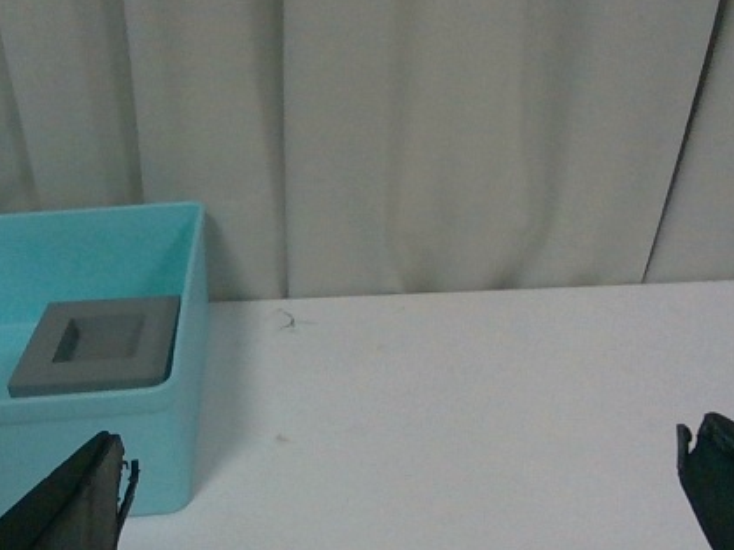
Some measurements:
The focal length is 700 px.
Query: I want to know how far point column 127, row 380 is from point column 114, row 528. I need it in cm. Format: JSON
Result: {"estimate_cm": 31.5}
Query: I want to know how far point column 237, row 363 is from point column 37, row 37. I need it in cm. Format: JSON
Result: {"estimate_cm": 27.7}
Query: I want to know how far point column 643, row 307 is from point column 542, row 466. I need it in cm. Format: JSON
Result: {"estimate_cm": 22.6}
Query: Is point column 643, row 307 out past 50 cm from the camera? Format: JSON
Result: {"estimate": true}
Query: Which one is farther, camera-wise: point column 114, row 528 or point column 542, row 466? Format: JSON
Result: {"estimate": "point column 542, row 466"}
